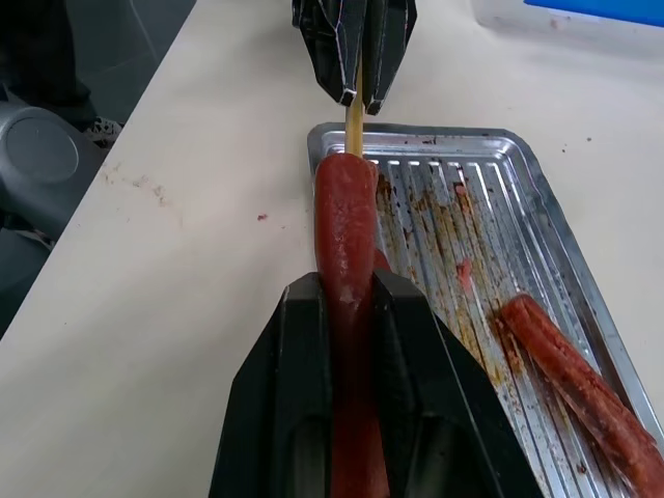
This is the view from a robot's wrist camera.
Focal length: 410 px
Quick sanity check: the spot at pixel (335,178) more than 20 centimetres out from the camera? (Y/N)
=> N
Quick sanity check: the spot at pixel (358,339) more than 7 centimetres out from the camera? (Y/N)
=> Y
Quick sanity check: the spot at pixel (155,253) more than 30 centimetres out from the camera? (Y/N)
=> N
